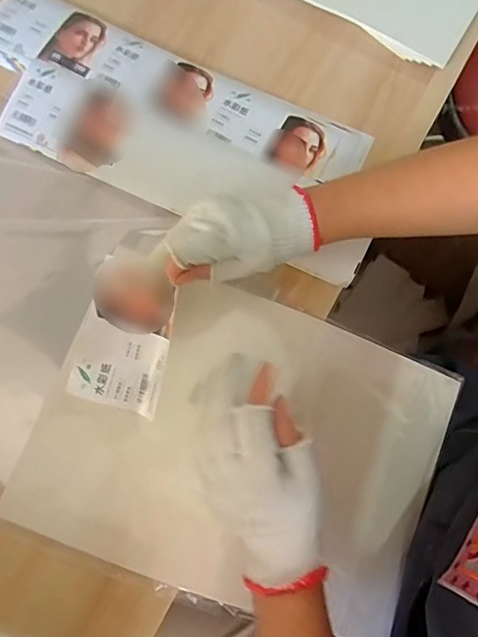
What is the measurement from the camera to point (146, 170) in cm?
48.8

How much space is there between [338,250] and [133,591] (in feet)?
1.15

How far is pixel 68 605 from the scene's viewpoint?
38.5 centimetres

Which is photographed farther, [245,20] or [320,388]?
[245,20]

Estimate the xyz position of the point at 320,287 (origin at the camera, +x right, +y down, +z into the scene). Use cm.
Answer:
(8.2, -3.1, 48.5)

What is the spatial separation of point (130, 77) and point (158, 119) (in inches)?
2.57

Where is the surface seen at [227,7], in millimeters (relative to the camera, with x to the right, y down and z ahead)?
(-13, -355, 563)

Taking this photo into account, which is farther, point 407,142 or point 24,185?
point 407,142

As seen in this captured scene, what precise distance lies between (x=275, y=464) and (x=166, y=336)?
15.5 cm

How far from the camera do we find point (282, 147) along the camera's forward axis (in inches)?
19.54

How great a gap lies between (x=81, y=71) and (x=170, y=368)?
1.086 ft

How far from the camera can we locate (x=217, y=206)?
0.39 meters

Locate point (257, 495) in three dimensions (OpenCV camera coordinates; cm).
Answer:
(1.3, 11.8, 32.3)

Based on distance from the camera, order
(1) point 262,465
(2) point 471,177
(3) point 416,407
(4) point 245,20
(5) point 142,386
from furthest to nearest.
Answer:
(4) point 245,20, (3) point 416,407, (5) point 142,386, (2) point 471,177, (1) point 262,465

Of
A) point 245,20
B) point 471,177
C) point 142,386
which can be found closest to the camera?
point 471,177

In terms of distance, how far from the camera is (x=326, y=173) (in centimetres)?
49.9

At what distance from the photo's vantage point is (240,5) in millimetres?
560

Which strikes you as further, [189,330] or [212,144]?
[212,144]

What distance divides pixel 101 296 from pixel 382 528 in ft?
1.11

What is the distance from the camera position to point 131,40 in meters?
0.53

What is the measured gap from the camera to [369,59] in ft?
1.77

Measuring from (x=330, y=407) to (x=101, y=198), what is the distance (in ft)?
1.00

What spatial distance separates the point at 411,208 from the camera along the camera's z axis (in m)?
0.39
